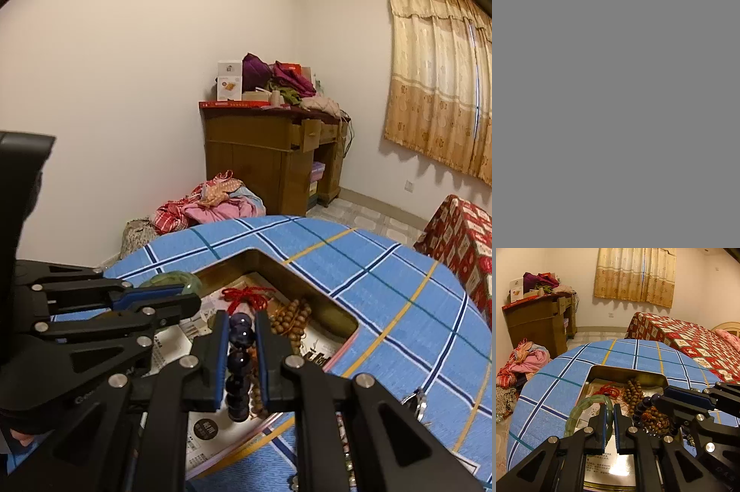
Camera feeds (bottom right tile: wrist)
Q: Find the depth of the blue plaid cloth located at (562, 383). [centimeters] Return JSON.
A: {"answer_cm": 21.5}
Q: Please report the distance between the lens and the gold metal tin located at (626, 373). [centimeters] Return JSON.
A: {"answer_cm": 22.2}
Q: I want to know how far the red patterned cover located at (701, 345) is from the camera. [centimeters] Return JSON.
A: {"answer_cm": 56.4}
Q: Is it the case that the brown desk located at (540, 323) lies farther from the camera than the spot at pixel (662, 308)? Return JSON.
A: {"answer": false}
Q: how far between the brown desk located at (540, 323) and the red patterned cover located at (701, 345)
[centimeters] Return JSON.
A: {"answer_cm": 127.5}
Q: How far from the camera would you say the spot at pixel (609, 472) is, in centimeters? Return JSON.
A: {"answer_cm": 10.5}
